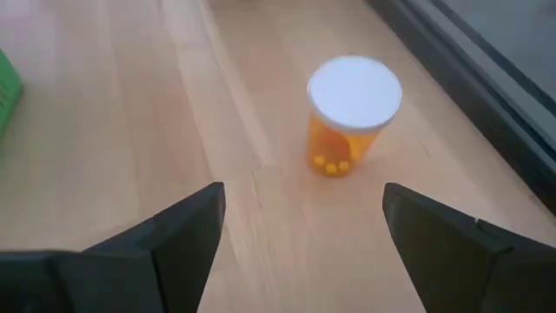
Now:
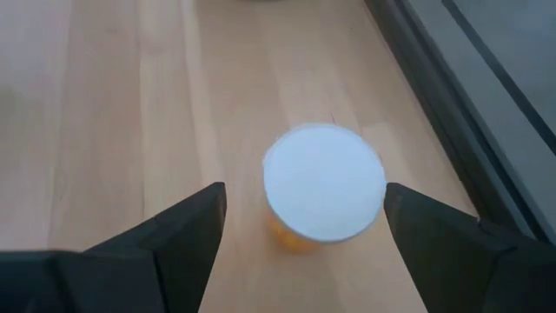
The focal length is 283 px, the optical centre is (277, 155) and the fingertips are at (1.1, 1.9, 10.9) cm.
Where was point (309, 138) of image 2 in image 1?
[339, 71]
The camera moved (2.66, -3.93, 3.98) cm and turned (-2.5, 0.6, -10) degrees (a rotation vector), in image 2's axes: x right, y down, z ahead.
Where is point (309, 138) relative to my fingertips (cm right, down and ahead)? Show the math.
Match in image 1: (339, 71)
Lens distortion: small
Without the rotation = (339, 71) rotated by (2.5, -0.6, 10) degrees = (352, 70)
Shift in y = 70 − 138 = -68 px
Pixels from centre = 70 − 155 = -85 px
Depth = (focal length × move down − pixels from centre × move ahead) / shift = (283 × (-3.93) − (-85) × 3.98) / (-68) = (-1112.19 − (-338.3)) / (-68) = -773.89 / (-68) = 11.4 cm
Right of the camera = (x − centre x) × depth / focal length = (309 − 277) × 11.4 / 283 = 1.3 cm
Down from the camera = (y − centre y) × depth / focal length = (138 − 155) × 11.4 / 283 = -0.7 cm
Offset = (right, down, depth) − fingertips = (1.3, -0.7, 11.4) − (1.1, 1.9, 10.9) = (0.2, -2.6, 0.5) cm
Is that point where the fingertips would close? no
